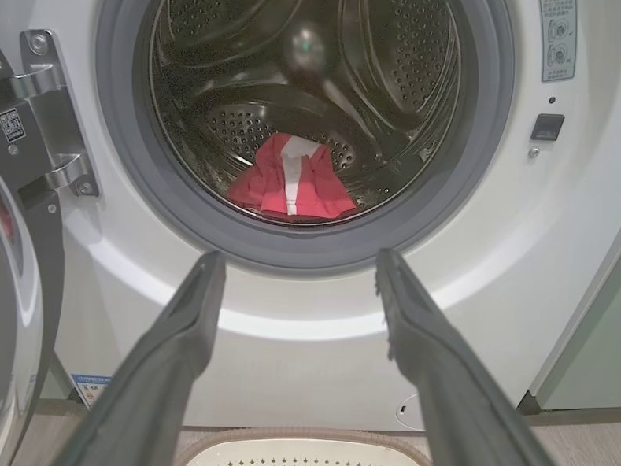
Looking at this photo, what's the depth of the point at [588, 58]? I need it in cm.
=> ~28.4 centimeters.
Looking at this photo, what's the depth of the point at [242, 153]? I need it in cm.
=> ~72.4 centimeters.
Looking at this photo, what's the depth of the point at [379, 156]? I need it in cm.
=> ~72.4 centimeters.
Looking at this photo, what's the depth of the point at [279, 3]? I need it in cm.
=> ~57.2 centimeters.
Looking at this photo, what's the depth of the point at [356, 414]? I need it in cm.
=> ~54.8 centimeters.
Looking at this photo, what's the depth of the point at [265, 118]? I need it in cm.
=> ~68.3 centimeters.
